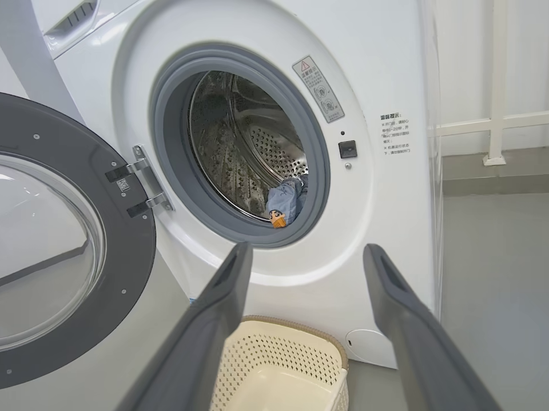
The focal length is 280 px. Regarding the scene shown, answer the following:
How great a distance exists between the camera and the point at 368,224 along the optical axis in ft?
1.22

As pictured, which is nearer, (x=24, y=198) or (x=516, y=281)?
(x=24, y=198)

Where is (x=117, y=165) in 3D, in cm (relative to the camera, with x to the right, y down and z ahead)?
(-27.1, -6.9, 50.8)

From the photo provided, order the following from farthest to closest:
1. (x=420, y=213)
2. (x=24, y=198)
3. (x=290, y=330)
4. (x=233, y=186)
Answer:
1. (x=233, y=186)
2. (x=290, y=330)
3. (x=24, y=198)
4. (x=420, y=213)

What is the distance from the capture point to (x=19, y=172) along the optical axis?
0.42 meters

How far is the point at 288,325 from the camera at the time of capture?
542 millimetres

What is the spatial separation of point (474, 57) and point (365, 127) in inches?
32.48

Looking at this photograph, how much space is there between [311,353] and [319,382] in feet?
0.23

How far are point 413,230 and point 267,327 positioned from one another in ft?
1.18

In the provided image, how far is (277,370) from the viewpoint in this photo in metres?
0.60

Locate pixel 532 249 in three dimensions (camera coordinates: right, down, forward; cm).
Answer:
(67.5, 11.7, 66.4)

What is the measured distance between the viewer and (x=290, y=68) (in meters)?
0.34

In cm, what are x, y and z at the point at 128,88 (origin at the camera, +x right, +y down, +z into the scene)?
(-23.6, -19.1, 47.4)

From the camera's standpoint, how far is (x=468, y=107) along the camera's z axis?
90.2cm

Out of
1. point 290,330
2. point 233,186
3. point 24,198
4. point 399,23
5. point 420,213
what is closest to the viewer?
point 399,23

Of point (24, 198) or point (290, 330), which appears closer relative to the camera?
point (24, 198)

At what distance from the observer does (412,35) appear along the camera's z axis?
0.25 meters

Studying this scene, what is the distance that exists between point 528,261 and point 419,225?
0.56 metres

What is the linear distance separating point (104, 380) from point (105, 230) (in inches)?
19.64

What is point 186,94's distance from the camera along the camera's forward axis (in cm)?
47.9

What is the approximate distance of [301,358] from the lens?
0.54 m

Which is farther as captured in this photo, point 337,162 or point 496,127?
point 496,127

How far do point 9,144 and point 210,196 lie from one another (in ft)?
1.00
